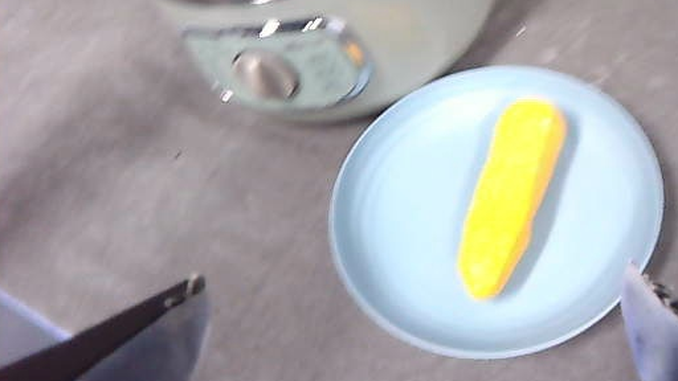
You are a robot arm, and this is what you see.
Pulling the yellow corn to centre it in the picture: is the leading edge its right or left side?
a. right
b. left
b

Someone sharing the camera's viewpoint is told to glance toward the yellow corn. With 12 o'clock straight ahead, should they glance nearer 3 o'clock or 9 o'clock?
a. 3 o'clock
b. 9 o'clock
a

